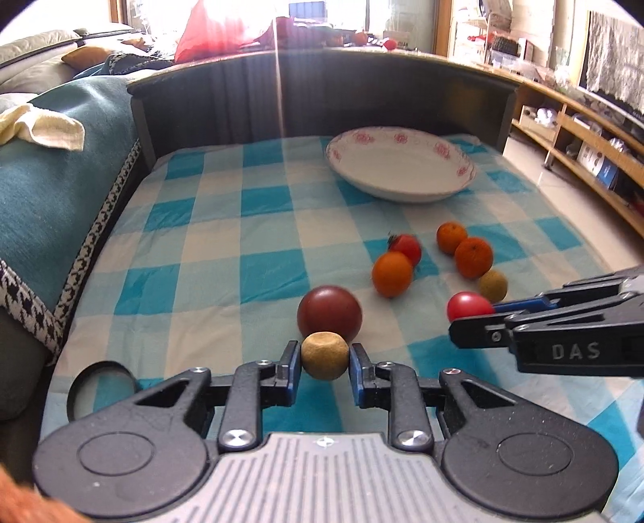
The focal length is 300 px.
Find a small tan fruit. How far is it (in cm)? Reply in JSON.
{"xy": [325, 355], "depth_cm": 13.5}
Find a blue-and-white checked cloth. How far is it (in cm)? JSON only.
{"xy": [209, 257], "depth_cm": 25.7}
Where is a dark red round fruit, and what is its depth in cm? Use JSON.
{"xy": [330, 313], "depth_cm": 18.0}
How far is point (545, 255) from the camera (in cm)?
25.7
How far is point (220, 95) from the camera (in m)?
0.343
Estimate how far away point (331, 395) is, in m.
0.176
